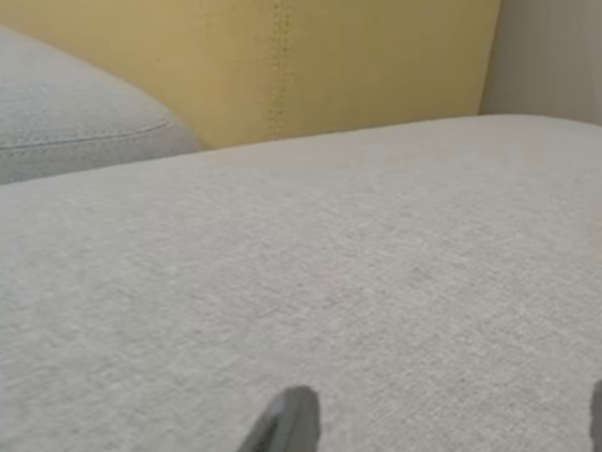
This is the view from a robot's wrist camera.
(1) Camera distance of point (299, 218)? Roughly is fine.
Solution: 27 centimetres
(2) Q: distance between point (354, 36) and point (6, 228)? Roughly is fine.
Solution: 39 centimetres
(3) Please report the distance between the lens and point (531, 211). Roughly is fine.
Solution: 30 centimetres
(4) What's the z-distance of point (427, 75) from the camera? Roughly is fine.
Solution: 64 centimetres
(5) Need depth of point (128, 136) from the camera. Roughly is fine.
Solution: 53 centimetres
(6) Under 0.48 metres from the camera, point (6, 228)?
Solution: Yes
